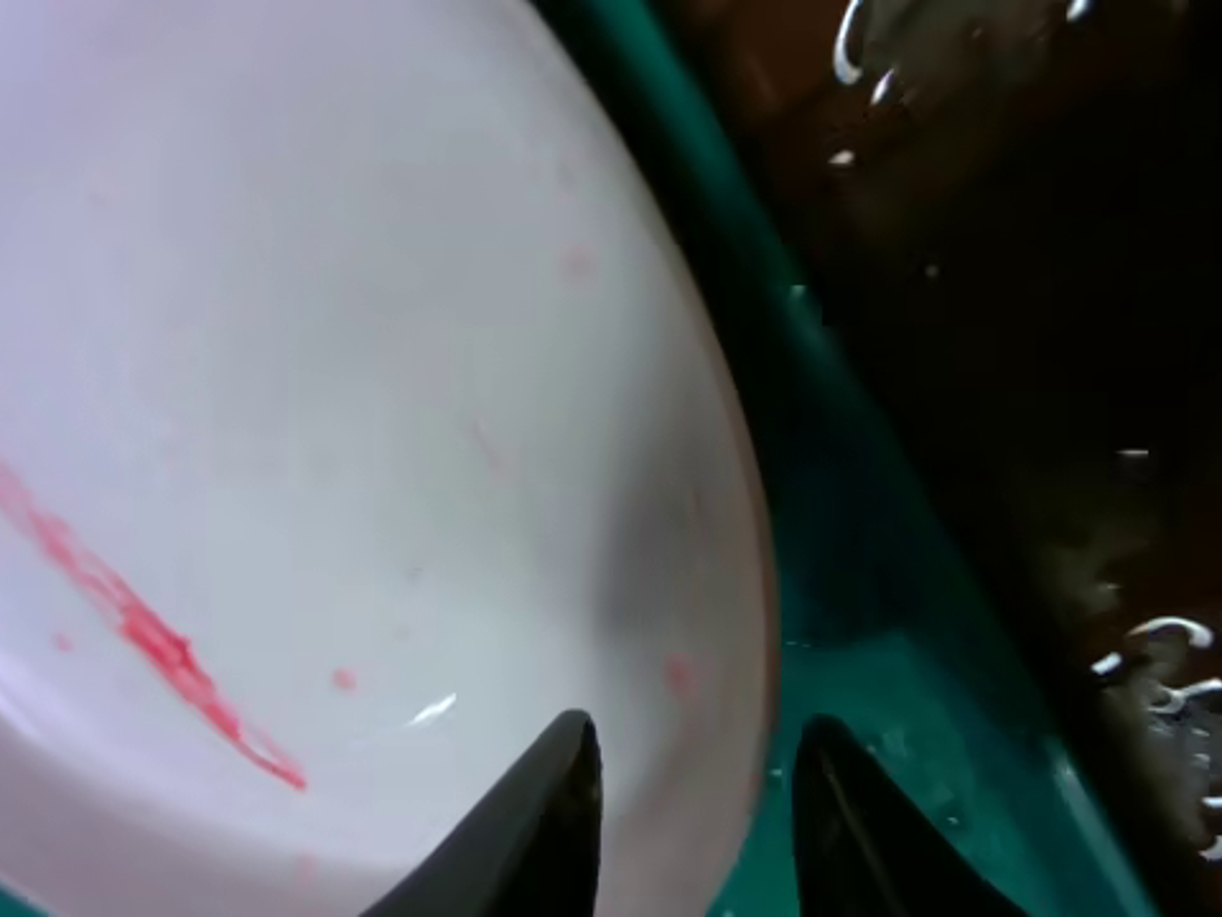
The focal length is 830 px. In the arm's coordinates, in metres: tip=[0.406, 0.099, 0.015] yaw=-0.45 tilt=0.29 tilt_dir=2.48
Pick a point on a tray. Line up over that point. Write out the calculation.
Tray: pixel (905, 689)
Going straight down, the gripper lands at: (728, 674)
Offset right in the image ~ 0.023 m
Offset up in the image ~ 0.000 m
Image right, in the arm's axes = (cos(yaw), sin(yaw)) = (cos(-0.45), sin(-0.45)) = (0.900, -0.435)
Image up, in the arm's axes = (-sin(yaw), cos(yaw)) = (0.435, 0.900)
Move = offset right * image right + offset up * image up = 0.023 * (0.900, -0.435) + 0.000 * (0.435, 0.900) = (0.021, -0.010) m
Target = tip + move = (0.406, 0.099) + (0.021, -0.010) = (0.427, 0.089) m
Distance to move = sqrt(0.021**2 + (-0.010)**2) = 0.023 m
Lined up to begin with (within 0.02 m)? 0.023 >= 0.02, so no
